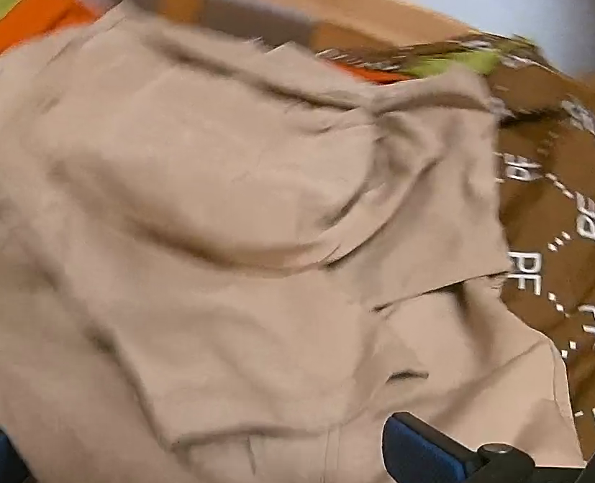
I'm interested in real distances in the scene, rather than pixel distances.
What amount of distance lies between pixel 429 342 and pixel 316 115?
0.194 m

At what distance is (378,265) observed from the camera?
0.333 m

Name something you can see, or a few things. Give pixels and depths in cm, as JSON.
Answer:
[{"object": "brown patterned quilt", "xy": [592, 282], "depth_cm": 33.0}, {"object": "beige garment", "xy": [188, 236], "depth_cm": 31.4}]

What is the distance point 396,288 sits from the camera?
12.43 inches

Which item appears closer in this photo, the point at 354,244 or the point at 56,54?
the point at 354,244

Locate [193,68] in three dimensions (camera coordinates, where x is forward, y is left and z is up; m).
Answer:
(0.405, 0.078, 0.138)

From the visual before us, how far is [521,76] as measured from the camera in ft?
1.445

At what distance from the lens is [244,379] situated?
25.1cm

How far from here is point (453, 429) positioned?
0.682 feet

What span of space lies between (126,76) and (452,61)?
12.64 inches

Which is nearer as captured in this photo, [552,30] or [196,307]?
[196,307]

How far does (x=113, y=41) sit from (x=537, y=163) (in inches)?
13.98

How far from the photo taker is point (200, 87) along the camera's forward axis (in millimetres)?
381

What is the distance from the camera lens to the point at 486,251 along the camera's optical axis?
0.312 m

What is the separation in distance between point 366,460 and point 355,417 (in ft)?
0.094

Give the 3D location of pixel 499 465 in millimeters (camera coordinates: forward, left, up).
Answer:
(85, -37, -38)

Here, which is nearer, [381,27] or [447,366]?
[447,366]

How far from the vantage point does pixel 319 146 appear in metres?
0.371
